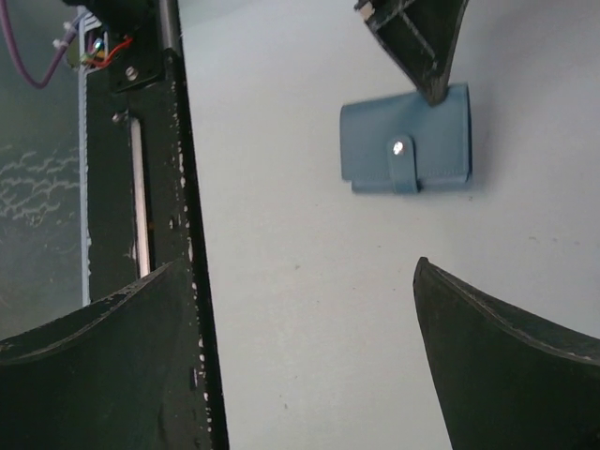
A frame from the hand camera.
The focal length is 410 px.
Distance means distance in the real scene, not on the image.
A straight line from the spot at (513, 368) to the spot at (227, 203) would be 0.349 m long.
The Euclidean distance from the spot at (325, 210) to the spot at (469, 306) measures 0.279 m.
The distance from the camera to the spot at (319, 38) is 0.427 m.
